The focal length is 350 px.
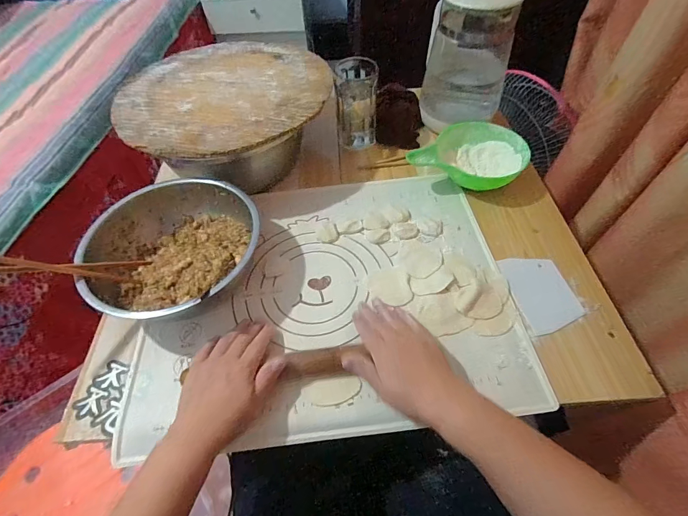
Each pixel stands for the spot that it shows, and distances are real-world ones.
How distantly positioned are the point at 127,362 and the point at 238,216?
24.8 cm

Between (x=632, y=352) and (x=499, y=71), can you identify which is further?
(x=499, y=71)

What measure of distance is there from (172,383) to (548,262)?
1.730ft

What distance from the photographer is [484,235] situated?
0.54m

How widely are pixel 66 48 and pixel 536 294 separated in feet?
4.82

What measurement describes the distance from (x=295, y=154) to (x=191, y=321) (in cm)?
34.2

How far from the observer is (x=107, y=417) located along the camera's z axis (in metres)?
0.41

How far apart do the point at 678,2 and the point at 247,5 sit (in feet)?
5.11

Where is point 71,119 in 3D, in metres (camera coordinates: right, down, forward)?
(-0.684, -0.348, 0.876)

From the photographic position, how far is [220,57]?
66.8 centimetres

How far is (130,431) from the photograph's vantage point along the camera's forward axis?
1.299 ft

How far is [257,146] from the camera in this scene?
0.50 meters

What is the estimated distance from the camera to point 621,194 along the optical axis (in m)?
0.62

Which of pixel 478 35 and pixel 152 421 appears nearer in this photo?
pixel 152 421

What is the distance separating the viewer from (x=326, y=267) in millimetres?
516

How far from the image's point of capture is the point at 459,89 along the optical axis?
0.68 meters

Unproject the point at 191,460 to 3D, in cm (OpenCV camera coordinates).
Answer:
(-13.4, 17.8, 30.6)

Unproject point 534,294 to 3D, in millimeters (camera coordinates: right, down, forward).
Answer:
(263, 51, 481)

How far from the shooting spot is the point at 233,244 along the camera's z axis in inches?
20.56

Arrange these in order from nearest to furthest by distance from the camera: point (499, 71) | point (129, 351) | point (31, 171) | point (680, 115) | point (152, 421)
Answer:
point (152, 421) → point (129, 351) → point (680, 115) → point (499, 71) → point (31, 171)

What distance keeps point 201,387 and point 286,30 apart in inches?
66.48

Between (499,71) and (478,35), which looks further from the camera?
(499,71)

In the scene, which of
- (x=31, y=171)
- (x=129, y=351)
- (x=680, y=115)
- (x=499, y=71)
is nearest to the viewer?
(x=129, y=351)
